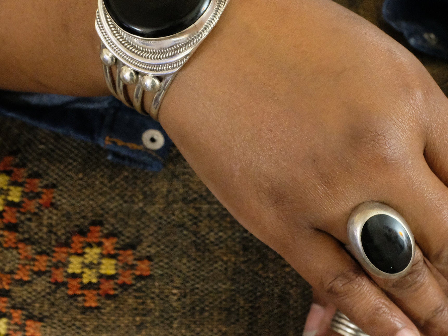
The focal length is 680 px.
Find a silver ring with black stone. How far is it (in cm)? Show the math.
Pixel: (381, 240)
Edge pixels: (360, 204), (402, 276)
Span in the image = √((402 − 360)² + (276 − 204)²) = 83 px
Actual span ≈ 3.0 cm
Distance = focal length × actual span ÷ span in the image = 680 × 3.0 ÷ 83 = 24.6 cm
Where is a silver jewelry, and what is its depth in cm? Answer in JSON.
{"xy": [168, 49], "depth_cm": 25.9}
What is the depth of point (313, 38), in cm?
26.4
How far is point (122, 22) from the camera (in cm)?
25.5
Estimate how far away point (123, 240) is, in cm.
34.9
